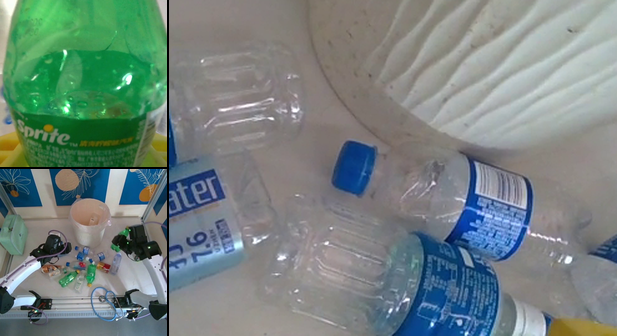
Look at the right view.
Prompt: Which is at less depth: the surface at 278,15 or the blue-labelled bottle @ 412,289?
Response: blue-labelled bottle @ 412,289

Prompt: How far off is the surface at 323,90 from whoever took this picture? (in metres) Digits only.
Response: 0.330

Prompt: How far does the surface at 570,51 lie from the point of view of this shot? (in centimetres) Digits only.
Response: 20.4

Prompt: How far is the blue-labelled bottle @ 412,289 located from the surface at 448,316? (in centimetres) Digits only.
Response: 2.2

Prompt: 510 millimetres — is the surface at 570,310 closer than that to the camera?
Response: Yes.

